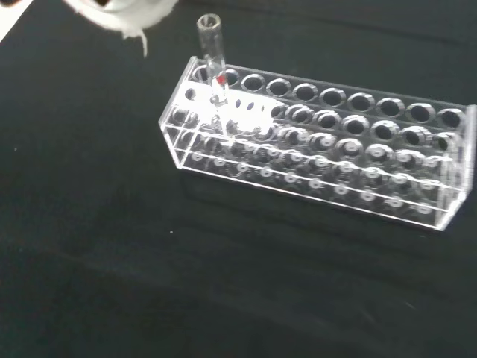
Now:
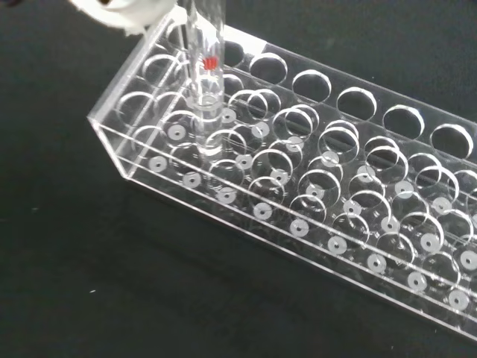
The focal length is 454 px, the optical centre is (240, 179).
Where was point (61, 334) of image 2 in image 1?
[155, 258]
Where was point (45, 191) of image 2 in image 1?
[132, 181]
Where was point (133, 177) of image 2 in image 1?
[184, 164]
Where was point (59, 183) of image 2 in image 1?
[139, 175]
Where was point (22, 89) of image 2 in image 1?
[107, 127]
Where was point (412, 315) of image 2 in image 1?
[371, 215]
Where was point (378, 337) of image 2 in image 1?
[351, 230]
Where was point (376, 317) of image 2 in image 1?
[348, 219]
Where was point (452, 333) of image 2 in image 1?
[397, 221]
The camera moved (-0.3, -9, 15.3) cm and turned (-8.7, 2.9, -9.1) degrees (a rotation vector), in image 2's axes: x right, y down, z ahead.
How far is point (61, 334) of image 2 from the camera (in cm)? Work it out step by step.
Same point in image 1: (155, 258)
Lens distortion: small
Corrected for the turn = (155, 258) rotated by (8.7, -2.9, 9.1) degrees = (126, 173)
Disparity in y = 173 − 334 = -161 px
Pixels from centre = 173 − 179 = -6 px
Depth = (focal length × move down − pixels from centre × move ahead) / disparity = (454 × (-9) − (-6) × 15.3) / (-161) = (-4086 − (-91.8)) / (-161) = -3994.2 / (-161) = 24.8 cm
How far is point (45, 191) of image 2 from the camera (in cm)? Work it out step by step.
Same point in image 1: (132, 181)
Lens distortion: small
Corrected for the turn = (132, 181) rotated by (8.7, -2.9, 9.1) degrees = (112, 92)
Disparity in y = 92 − 191 = -99 px
Pixels from centre = 92 − 179 = -87 px
Depth = (focal length × move down − pixels from centre × move ahead) / disparity = (454 × (-9) − (-87) × 15.3) / (-99) = (-4086 − (-1331.1)) / (-99) = -2754.9 / (-99) = 27.8 cm
